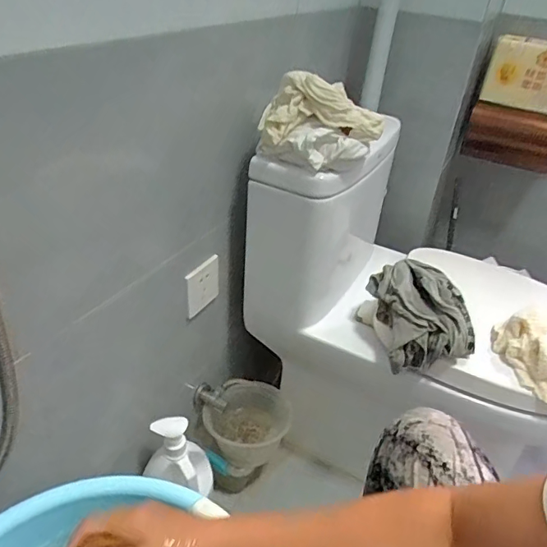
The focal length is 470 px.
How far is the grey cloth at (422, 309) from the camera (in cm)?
80.0
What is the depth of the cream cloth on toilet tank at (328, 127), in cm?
67.5
